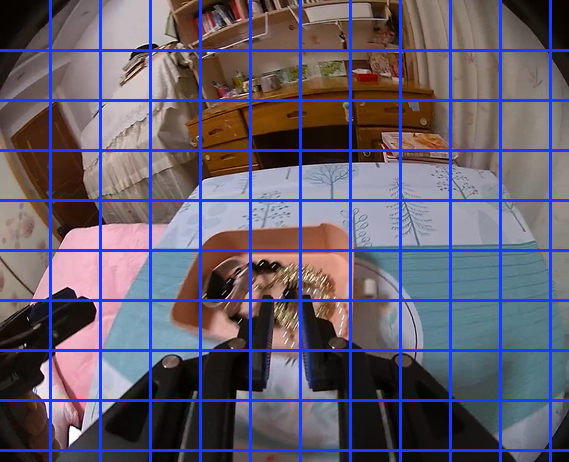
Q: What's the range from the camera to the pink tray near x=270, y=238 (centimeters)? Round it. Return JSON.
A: {"answer_cm": 25}
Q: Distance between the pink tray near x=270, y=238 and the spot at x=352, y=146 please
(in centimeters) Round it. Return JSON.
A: {"answer_cm": 96}
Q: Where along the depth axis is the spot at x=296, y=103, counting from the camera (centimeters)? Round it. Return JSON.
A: {"answer_cm": 77}
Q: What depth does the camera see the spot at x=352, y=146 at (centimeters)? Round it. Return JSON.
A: {"answer_cm": 99}
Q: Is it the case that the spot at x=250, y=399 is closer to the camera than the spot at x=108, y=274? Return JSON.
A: {"answer": true}
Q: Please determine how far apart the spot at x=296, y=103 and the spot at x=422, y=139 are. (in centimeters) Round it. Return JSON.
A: {"answer_cm": 52}
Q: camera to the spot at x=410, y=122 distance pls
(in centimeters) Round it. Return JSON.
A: {"answer_cm": 68}
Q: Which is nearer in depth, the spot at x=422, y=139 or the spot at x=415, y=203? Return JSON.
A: {"answer": "spot at x=415, y=203"}
